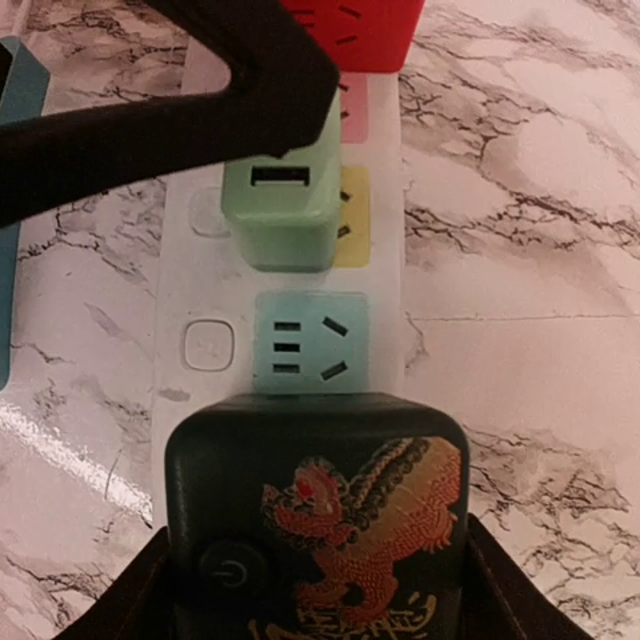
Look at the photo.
Question: If you covered the half of the photo that doesn't show the white power strip at x=208, y=287, which half would stay visible, right or left? Format: JSON
Answer: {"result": "left"}

Question: Which word wrongly describes where the red plug at x=364, y=34 is relative to the white power strip at x=208, y=287, left or right? Format: JSON
Answer: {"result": "left"}

